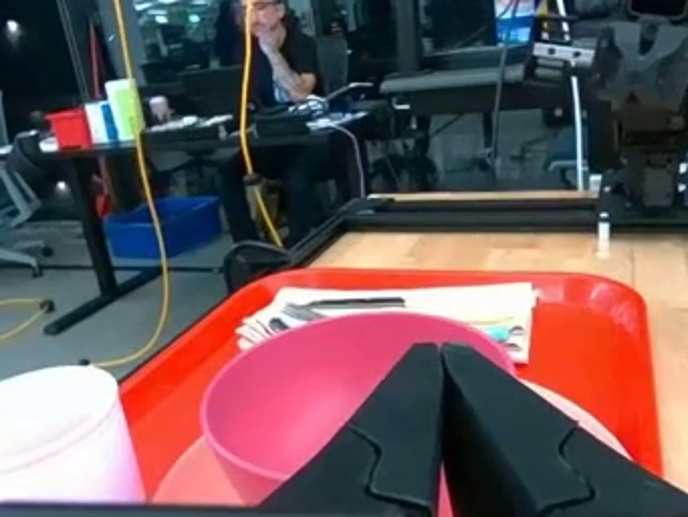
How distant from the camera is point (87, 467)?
0.289 m

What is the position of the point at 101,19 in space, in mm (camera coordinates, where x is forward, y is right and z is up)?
(3783, -1390, 1373)

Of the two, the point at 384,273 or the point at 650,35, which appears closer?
the point at 650,35

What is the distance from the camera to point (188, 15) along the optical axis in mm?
3751

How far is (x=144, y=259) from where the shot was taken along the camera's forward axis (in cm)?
330.2

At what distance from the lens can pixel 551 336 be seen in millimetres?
499

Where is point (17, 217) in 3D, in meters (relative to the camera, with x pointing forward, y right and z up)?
(3.423, -1.698, 0.214)

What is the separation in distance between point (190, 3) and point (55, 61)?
0.905m

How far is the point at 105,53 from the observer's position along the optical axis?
12.405 feet

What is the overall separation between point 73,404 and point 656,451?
0.297m

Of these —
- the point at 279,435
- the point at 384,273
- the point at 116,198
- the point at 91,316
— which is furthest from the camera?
the point at 116,198

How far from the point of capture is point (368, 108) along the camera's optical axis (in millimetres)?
2256

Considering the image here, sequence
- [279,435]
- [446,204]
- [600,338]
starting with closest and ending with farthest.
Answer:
[279,435], [600,338], [446,204]

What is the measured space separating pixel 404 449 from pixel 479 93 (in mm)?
1051

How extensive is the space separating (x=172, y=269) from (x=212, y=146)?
1270mm

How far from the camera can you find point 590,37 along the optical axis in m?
0.523

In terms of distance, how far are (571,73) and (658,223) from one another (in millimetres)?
235

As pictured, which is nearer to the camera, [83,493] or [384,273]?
[83,493]

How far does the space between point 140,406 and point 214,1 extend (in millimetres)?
3616

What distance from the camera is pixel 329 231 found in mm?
798

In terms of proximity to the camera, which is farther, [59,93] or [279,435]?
[59,93]

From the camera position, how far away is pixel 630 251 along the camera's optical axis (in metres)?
0.647

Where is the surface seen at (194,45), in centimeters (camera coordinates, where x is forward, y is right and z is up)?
(379.3, -85.9, 122.6)
